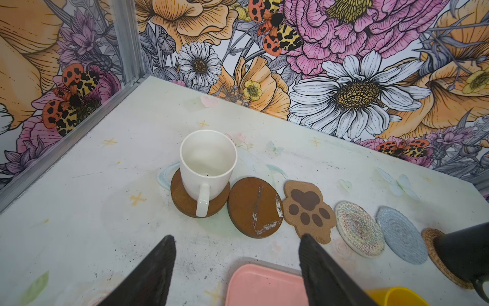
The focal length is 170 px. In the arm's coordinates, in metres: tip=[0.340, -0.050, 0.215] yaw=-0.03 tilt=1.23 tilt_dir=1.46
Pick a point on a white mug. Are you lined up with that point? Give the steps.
White mug: pixel (207, 149)
Going straight down, the gripper lands at: (200, 292)
Offset right in the image ≈ -0.020 m (as if seen from straight overhead; perspective puts the point's pixel right of the landing spot)
Offset up in the image ≈ 0.167 m
Image right, in the arm's axes = (cos(yaw), sin(yaw)) = (cos(-0.03), sin(-0.03)) = (1.000, -0.030)
Image up, in the arm's axes = (-sin(yaw), cos(yaw)) = (0.030, 1.000)
Move = offset right * image right + offset up * image up = -0.020 * (1.000, -0.030) + 0.167 * (0.030, 1.000) = (-0.015, 0.168) m
New position = tip + move = (0.340, -0.050) + (-0.015, 0.168) = (0.325, 0.118) m
Distance to move = sqrt((-0.015)^2 + 0.168^2) = 0.169 m
Lined up (within 0.02 m)? 0.169 >= 0.02, so no
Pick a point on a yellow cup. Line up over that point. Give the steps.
Yellow cup: pixel (398, 295)
Going straight down, the gripper lands at: (200, 292)
Offset right in the image ≈ 0.229 m
Offset up in the image ≈ -0.008 m
Image right, in the arm's axes = (cos(yaw), sin(yaw)) = (cos(-0.03), sin(-0.03)) = (1.000, -0.030)
Image up, in the arm's axes = (-sin(yaw), cos(yaw)) = (0.030, 1.000)
Move = offset right * image right + offset up * image up = 0.229 * (1.000, -0.030) + (-0.008) * (0.030, 1.000) = (0.229, -0.015) m
New position = tip + move = (0.340, -0.050) + (0.229, -0.015) = (0.569, -0.065) m
Distance to move = sqrt(0.229^2 + (-0.015)^2) = 0.229 m
Lined up before moving (within 0.02 m)? 0.229 >= 0.02, so no
